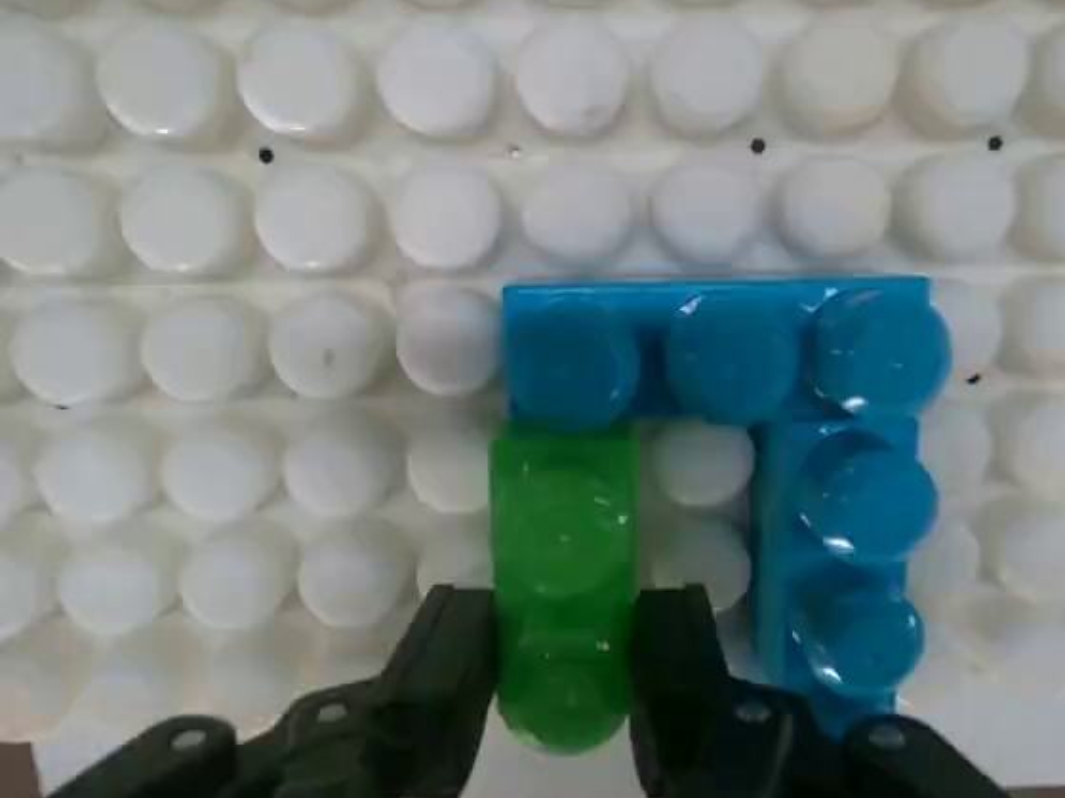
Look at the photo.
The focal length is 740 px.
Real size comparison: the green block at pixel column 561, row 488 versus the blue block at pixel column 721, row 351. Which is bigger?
The blue block comes out bigger.
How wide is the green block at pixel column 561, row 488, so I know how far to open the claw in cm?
About 2.5 centimeters across.
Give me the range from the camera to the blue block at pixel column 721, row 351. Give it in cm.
Depth: 14.5 centimeters.
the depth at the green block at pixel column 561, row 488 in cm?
About 13.2 centimeters from the camera.
